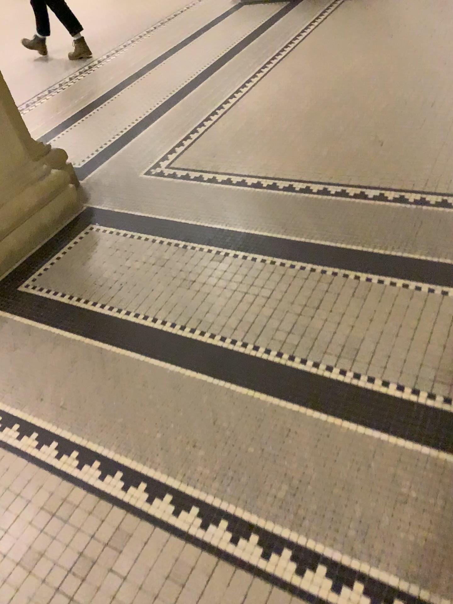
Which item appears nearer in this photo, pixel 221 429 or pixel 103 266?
pixel 221 429

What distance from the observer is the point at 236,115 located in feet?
9.85

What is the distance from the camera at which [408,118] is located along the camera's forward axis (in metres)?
2.58

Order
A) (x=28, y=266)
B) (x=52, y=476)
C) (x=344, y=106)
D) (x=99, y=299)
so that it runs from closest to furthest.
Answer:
1. (x=52, y=476)
2. (x=99, y=299)
3. (x=28, y=266)
4. (x=344, y=106)

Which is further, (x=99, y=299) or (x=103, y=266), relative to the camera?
(x=103, y=266)

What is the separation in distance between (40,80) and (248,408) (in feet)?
12.8

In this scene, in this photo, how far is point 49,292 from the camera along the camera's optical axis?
199 cm

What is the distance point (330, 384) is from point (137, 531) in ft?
2.09

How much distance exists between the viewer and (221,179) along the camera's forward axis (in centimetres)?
244

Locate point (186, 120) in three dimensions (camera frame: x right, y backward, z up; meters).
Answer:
(-0.24, -3.10, 1.08)

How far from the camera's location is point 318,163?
238 cm

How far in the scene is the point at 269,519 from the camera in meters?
1.17

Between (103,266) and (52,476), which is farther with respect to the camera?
(103,266)

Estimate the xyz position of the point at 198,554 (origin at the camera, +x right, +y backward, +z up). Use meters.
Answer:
(-0.06, -1.14, -0.59)

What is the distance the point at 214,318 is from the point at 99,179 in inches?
53.5

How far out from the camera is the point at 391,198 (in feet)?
6.77

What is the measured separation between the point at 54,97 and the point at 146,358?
3120mm

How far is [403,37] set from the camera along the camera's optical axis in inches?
134

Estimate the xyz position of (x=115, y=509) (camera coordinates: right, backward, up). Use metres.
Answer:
(-0.28, -1.26, -0.54)

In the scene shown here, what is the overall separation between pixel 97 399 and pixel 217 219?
99cm

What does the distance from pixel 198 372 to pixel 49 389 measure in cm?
48

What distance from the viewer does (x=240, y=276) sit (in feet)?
6.11

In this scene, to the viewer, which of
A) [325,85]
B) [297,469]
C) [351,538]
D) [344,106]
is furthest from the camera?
[325,85]
